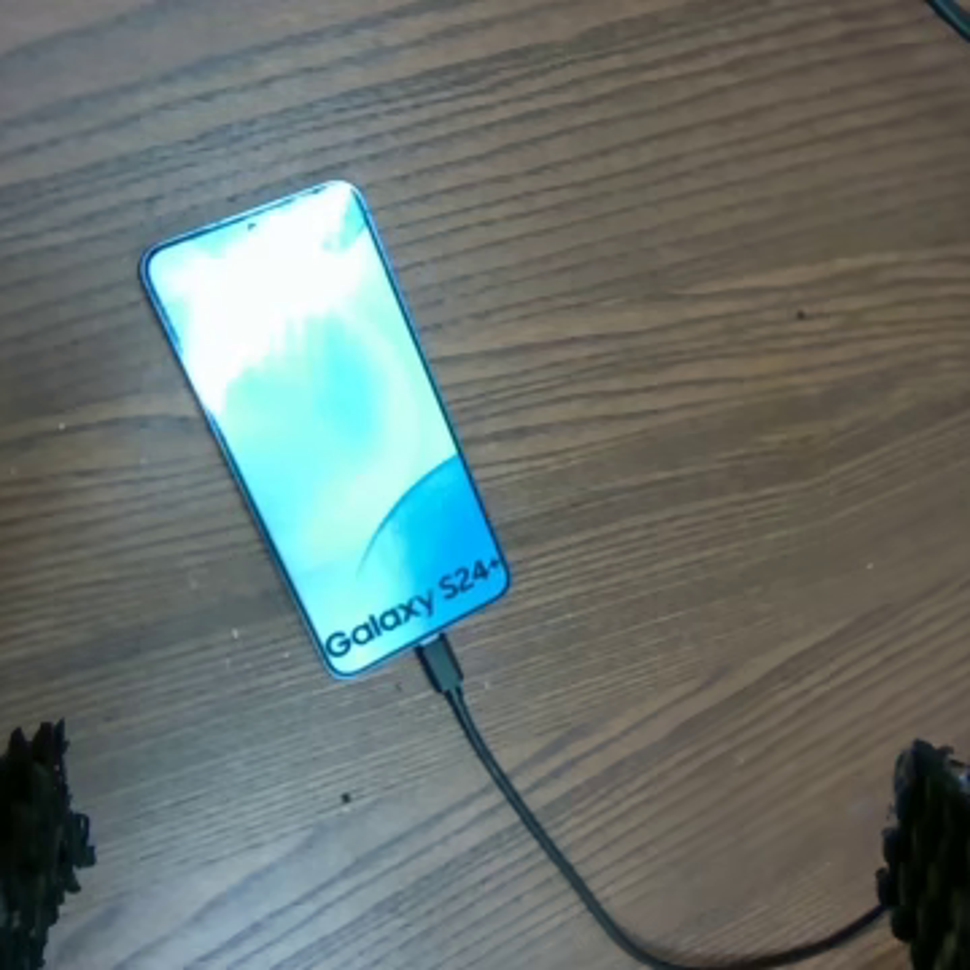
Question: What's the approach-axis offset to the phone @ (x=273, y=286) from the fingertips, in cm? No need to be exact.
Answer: 21 centimeters from the fingertips.

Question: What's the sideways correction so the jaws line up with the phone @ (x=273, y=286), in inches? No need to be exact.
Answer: 3 inches left, roughly.

